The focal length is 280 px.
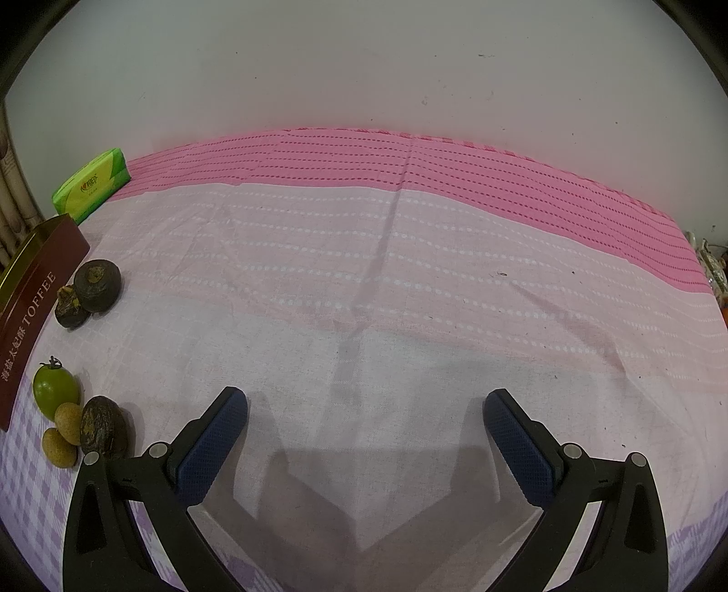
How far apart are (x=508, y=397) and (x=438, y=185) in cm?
18.5

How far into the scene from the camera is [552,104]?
0.209 metres

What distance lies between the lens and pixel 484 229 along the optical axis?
7.17 inches

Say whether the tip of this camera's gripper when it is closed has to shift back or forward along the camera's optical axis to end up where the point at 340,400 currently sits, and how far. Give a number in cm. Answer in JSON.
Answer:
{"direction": "back", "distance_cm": 1.8}

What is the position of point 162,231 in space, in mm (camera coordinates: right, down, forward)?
(-174, -67, 188)

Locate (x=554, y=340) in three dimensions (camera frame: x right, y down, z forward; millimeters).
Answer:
(104, 17, 128)

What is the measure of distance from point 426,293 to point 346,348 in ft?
0.171

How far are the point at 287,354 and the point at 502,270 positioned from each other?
0.436 ft

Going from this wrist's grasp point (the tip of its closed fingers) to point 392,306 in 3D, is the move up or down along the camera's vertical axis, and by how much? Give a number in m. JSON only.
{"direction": "up", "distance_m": 0.038}

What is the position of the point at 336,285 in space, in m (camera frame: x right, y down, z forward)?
(-0.015, -0.013, 0.149)

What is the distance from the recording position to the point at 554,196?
0.742 ft

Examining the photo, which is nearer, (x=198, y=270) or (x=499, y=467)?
(x=499, y=467)

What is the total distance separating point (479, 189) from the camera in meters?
0.218

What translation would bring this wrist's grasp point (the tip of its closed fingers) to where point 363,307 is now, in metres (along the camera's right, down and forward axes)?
(-0.002, -0.038, 0.011)

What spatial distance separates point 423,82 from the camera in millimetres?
238

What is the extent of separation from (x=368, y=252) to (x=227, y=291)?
0.283 feet

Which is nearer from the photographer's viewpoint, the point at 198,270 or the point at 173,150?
the point at 198,270

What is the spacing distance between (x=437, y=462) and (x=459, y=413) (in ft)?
0.076

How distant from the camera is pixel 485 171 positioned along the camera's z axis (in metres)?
0.240

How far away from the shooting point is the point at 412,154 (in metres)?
0.254

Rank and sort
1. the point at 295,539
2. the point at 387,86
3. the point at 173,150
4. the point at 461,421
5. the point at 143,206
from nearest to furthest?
1. the point at 295,539
2. the point at 461,421
3. the point at 143,206
4. the point at 387,86
5. the point at 173,150

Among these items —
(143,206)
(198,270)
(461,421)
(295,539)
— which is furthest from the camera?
(143,206)

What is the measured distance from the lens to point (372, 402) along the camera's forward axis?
11.1 cm

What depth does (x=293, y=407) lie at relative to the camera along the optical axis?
110 millimetres

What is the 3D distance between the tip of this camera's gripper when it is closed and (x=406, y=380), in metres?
0.022

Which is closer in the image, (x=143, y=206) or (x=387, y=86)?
(x=143, y=206)

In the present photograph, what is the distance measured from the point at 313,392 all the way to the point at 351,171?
0.195 metres
